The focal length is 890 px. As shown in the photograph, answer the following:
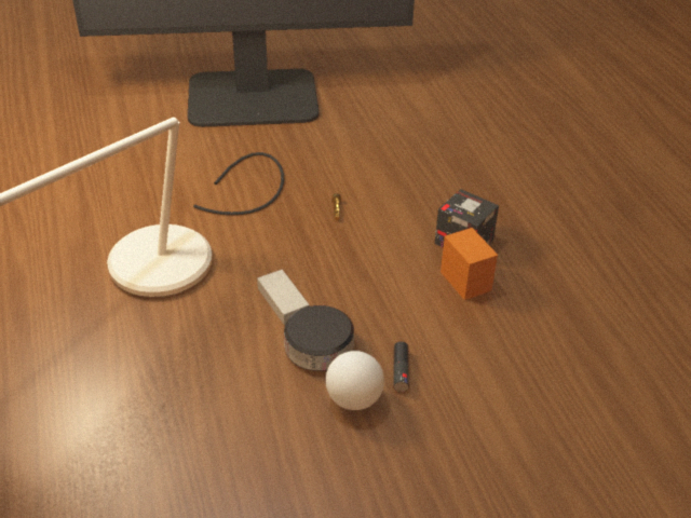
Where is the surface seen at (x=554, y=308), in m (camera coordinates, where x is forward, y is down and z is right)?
(1.158, 0.064, 0.272)

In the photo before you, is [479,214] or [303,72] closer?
[479,214]

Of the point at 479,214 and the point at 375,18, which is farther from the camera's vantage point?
the point at 375,18

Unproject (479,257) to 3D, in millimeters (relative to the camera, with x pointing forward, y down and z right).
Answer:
(1135, -2, 171)

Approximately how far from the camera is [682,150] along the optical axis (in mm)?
1442

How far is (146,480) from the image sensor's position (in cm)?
94.7

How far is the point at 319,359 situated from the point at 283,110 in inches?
22.86

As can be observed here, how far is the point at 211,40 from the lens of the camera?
169.9 centimetres

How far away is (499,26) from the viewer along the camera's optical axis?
69.46 inches

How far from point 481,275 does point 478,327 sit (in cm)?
6.9

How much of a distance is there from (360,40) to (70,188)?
2.156 feet

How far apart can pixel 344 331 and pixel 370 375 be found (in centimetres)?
9.7

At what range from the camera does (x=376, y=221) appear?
50.71 inches

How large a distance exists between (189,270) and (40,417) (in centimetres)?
27.2

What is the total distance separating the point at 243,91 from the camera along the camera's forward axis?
1.53 meters

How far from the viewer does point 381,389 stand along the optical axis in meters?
1.00

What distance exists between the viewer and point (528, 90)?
62.15 inches

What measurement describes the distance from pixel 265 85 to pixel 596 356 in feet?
2.47

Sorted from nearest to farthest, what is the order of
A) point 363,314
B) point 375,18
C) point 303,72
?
point 363,314 → point 375,18 → point 303,72

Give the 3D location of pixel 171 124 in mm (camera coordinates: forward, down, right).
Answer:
(1108, -167, -217)

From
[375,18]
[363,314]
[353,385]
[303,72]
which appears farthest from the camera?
[303,72]

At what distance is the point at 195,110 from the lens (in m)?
1.49
